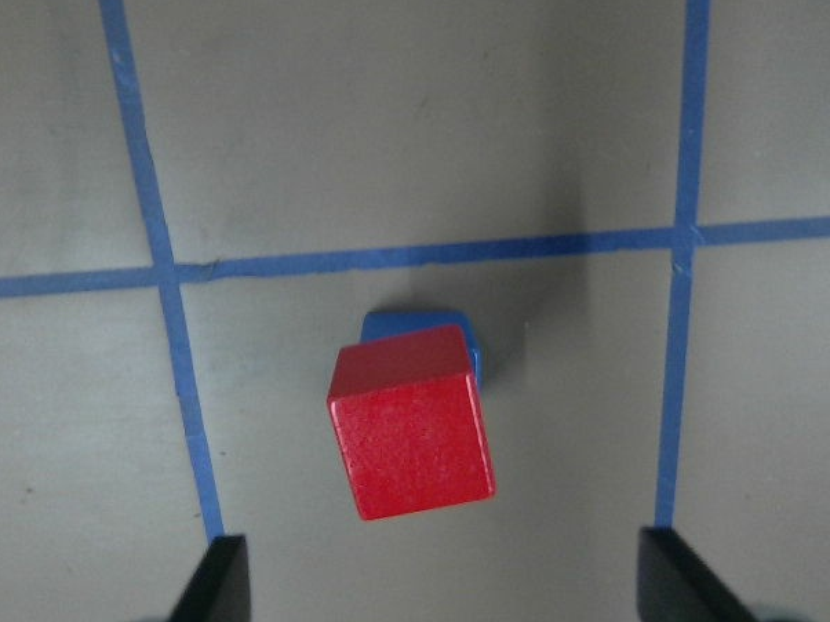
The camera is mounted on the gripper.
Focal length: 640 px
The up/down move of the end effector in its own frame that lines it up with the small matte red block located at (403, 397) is 1.0in up.
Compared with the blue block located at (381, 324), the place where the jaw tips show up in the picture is lower.
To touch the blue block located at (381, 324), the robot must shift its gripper 0.7in to the left, 1.5in up and 5.3in forward.
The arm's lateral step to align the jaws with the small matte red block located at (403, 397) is 0.3in to the left.
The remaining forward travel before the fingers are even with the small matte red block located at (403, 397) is 2.1in.
